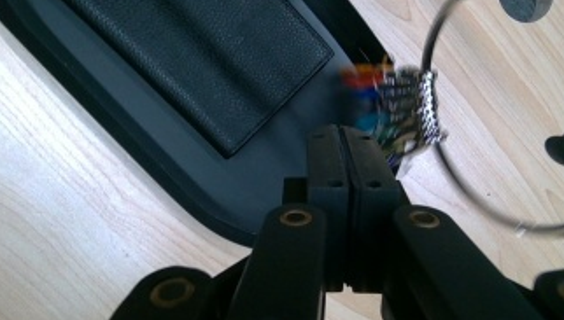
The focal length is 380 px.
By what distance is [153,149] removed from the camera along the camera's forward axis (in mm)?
245

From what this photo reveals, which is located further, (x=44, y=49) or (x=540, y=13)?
(x=540, y=13)

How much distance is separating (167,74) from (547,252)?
0.315 meters

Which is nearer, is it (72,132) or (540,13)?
(72,132)

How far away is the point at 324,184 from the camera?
8.5 centimetres

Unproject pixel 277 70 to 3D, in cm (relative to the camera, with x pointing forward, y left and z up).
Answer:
(24.9, 0.3, 5.9)

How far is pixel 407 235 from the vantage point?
69 mm

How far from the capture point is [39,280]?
24.4 centimetres

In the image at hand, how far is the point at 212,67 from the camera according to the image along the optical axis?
24.2cm

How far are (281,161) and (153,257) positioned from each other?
0.336 feet

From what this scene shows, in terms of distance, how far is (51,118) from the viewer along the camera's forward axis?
0.777ft

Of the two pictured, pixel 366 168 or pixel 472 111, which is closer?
pixel 366 168

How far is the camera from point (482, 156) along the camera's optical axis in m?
0.278

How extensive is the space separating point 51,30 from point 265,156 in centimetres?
14.8

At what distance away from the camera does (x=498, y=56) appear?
0.900ft

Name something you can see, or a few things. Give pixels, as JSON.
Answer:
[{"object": "large silver key ring", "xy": [538, 97]}]

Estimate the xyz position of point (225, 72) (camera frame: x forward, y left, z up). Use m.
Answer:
(0.244, 0.036, 0.056)

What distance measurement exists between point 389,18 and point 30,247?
0.276 metres
